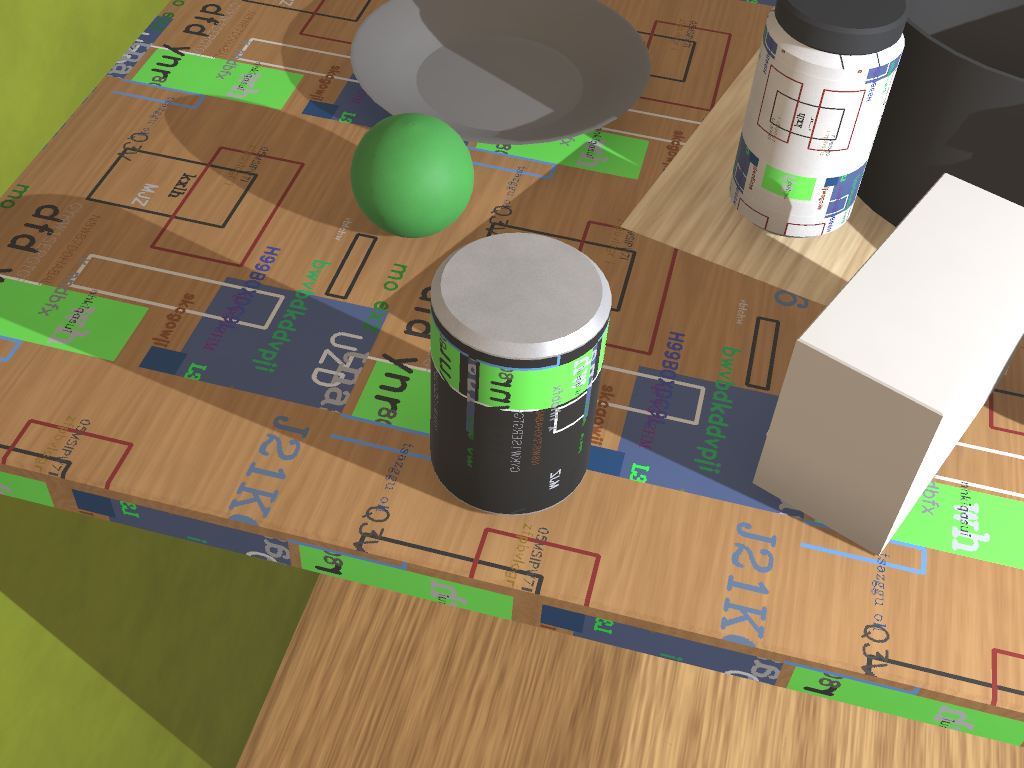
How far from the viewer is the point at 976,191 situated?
0.584m

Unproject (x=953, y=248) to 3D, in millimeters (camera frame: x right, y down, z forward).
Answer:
(197, -60, 555)

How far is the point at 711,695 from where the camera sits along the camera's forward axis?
4.848 ft

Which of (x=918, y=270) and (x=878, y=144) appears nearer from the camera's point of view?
(x=918, y=270)

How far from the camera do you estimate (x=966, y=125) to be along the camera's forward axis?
2.123ft

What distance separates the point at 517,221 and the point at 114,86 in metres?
0.275

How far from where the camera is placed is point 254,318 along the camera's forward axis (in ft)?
2.101

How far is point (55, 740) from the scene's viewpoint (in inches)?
36.10

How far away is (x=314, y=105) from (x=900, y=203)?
35.5 cm

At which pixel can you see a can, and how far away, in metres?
[515,370], 0.489 metres

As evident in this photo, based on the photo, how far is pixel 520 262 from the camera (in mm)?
515

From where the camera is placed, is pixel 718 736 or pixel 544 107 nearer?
pixel 544 107

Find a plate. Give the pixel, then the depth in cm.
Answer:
(502, 65), 80.1 cm

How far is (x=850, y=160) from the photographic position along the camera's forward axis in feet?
2.174

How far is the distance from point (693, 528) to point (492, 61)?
0.376 meters

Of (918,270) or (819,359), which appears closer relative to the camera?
(819,359)

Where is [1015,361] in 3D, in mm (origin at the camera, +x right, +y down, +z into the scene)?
(262, -12, 646)

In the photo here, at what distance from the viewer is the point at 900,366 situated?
503mm

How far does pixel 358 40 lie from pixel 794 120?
28.7cm
